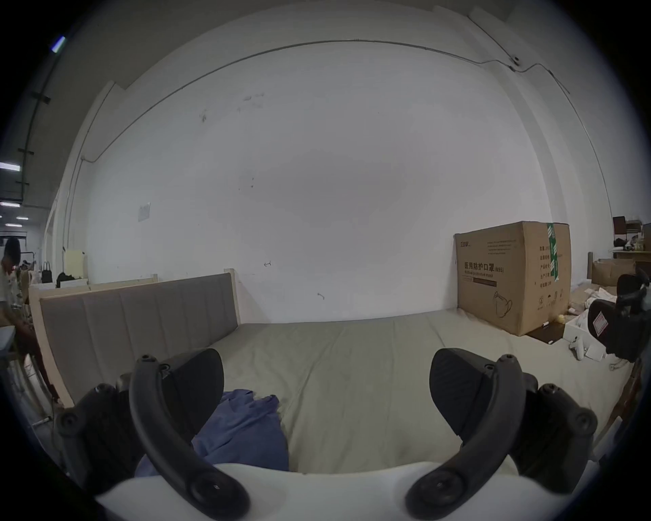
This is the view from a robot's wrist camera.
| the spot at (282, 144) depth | 1175 mm. |
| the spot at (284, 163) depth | 1177 mm. |
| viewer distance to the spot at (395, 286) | 1139 mm. |
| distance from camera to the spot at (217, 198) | 1222 mm. |
